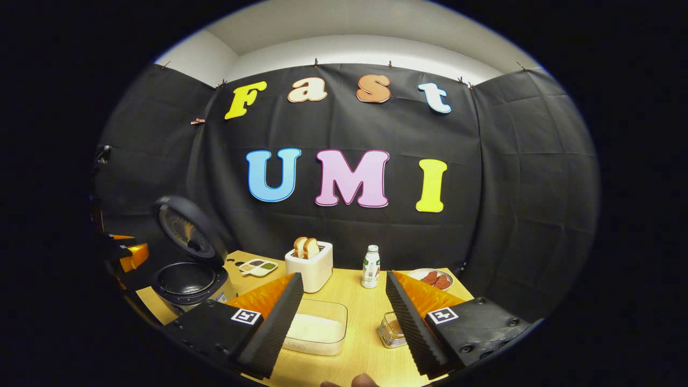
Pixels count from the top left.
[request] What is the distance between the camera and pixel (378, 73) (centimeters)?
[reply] Looks like 84.0 centimeters.
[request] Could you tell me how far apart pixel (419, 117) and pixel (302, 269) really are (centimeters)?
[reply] Roughly 104.3 centimeters.
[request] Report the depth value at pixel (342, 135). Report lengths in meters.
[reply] Close to 0.855 meters.
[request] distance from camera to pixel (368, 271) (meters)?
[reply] Pixel (368, 271) sits about 0.592 meters away.
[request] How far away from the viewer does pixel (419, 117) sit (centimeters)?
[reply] It's 84.5 centimeters away.
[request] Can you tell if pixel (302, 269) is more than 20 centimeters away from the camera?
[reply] Yes.
